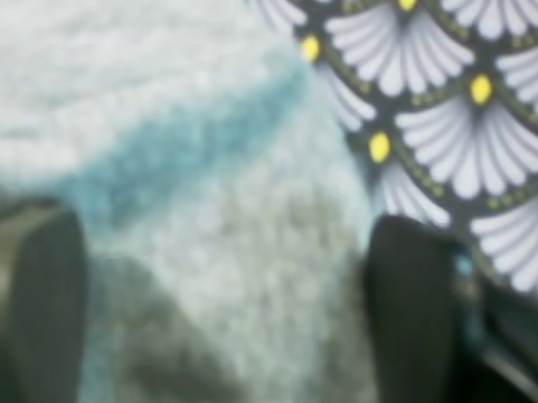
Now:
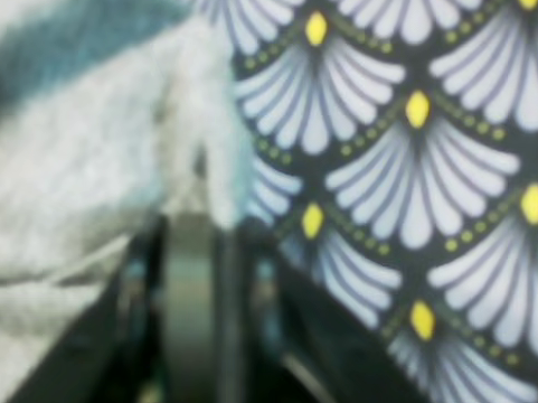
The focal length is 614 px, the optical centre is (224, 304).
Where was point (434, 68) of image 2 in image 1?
[499, 63]
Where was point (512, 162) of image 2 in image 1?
out of view
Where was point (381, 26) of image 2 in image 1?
[463, 15]
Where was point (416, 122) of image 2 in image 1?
[478, 99]
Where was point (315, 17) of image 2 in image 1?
out of view
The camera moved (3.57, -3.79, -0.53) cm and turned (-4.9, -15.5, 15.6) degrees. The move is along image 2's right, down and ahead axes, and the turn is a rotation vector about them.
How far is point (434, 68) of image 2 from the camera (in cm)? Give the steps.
Same point in image 1: (499, 63)
Lens distortion: small
Without the rotation = (499, 63) rotated by (4.9, 15.5, -15.6) degrees = (643, -154)
Disparity in y = -154 - 68 = -222 px
Pixels from centre = -154 - 304 = -458 px
Depth = (focal length * move down - pixels from centre * move ahead) / disparity = (614 * (-3.79) - (-458) * (-0.53)) / (-222) = (-2327.06 - 242.74) / (-222) = -2569.8 / (-222) = 11.6 cm
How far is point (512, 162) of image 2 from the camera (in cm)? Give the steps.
Same point in image 1: out of view, so can't triangulate
Depth ~ 10.8 cm
